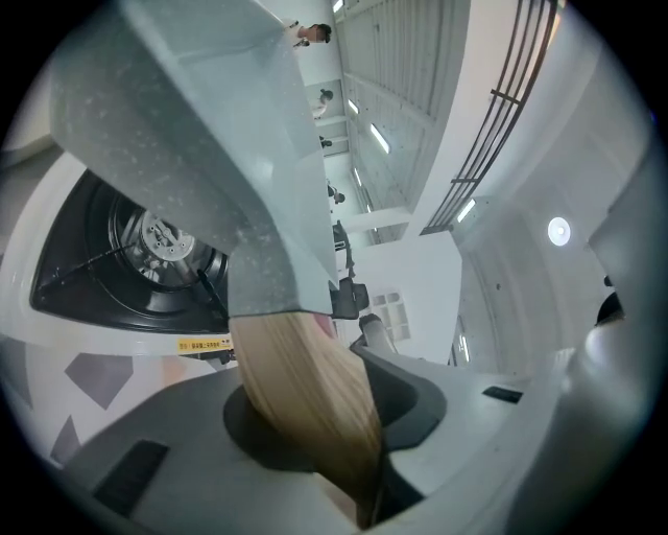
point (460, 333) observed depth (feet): 16.4
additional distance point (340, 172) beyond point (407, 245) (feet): 7.5
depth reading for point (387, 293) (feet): 10.2
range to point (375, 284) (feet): 10.6
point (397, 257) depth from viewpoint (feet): 11.1
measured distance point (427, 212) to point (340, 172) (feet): 14.5
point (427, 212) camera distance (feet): 8.8
